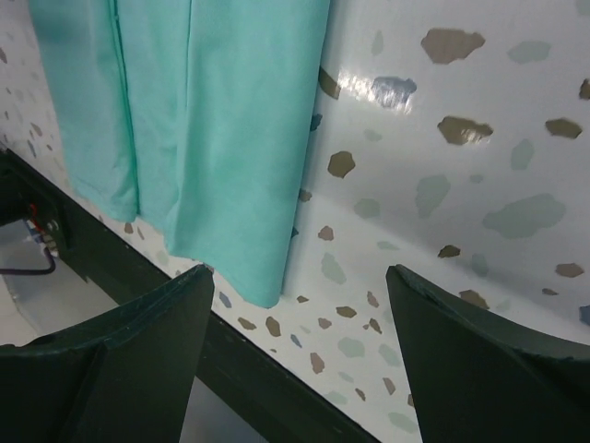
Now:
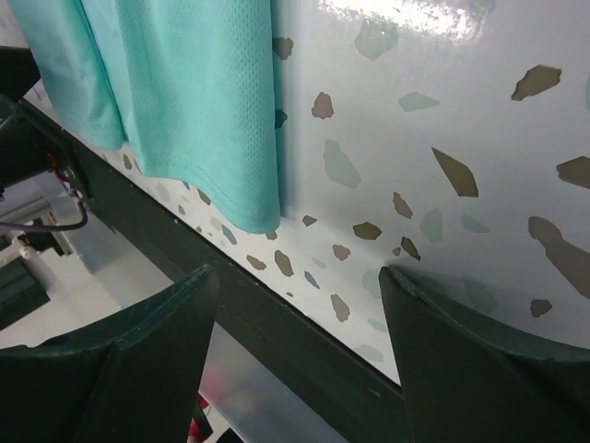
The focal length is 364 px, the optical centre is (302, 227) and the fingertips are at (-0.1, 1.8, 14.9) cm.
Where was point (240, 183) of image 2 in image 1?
[258, 273]
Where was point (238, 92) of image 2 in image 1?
[271, 218]
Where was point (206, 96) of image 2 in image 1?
[238, 211]
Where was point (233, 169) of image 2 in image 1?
[254, 263]
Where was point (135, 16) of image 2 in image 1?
[197, 140]
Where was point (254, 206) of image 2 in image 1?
[266, 289]
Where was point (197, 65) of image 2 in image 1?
[239, 191]
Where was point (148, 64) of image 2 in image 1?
[197, 181]
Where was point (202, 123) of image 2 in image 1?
[232, 227]
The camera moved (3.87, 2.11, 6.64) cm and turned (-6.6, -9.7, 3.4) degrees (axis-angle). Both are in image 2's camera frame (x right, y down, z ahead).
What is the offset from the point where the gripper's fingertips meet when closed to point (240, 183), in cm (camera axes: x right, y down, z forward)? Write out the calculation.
In image 1: (258, 273)
Lens distortion: small
Corrected for the turn = (258, 273) rotated by (6.6, 9.7, -3.4) degrees = (322, 231)
Disparity in x = 322 - 240 = 82 px
Pixels from centre = 322 - 302 = 20 px
Depth = (focal length · move right - pixels from centre · move ahead) / disparity = (364 · 3.87 - 20 · 6.64) / 82 = (1408.68 - 132.8) / 82 = 1275.88 / 82 = 15.6 cm
Right of the camera = (x - centre x) · depth / focal length = (240 - 302) · 15.6 / 364 = -2.7 cm
Down from the camera = (y - centre y) · depth / focal length = (183 - 227) · 15.6 / 364 = -1.9 cm
Offset = (right, down, depth) - fingertips = (-2.7, -1.9, 15.6) - (-0.1, 1.8, 14.9) = (-2.6, -3.7, 0.7) cm
Between the fingers? no
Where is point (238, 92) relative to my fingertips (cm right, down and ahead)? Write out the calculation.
In image 1: (271, 218)
Lens distortion: small
Corrected for the turn = (271, 218) rotated by (6.6, 9.7, -3.4) degrees = (331, 176)
Disparity in x = 331 - 238 = 93 px
Pixels from centre = 331 - 302 = 29 px
Depth = (focal length · move right - pixels from centre · move ahead) / disparity = (364 · 3.87 - 29 · 6.64) / 93 = (1408.68 - 192.56) / 93 = 1216.12 / 93 = 13.1 cm
Right of the camera = (x - centre x) · depth / focal length = (238 - 302) · 13.1 / 364 = -2.3 cm
Down from the camera = (y - centre y) · depth / focal length = (92 - 227) · 13.1 / 364 = -4.9 cm
Offset = (right, down, depth) - fingertips = (-2.3, -4.9, 13.1) - (-0.1, 1.8, 14.9) = (-2.2, -6.7, -1.8) cm
Between the fingers? no
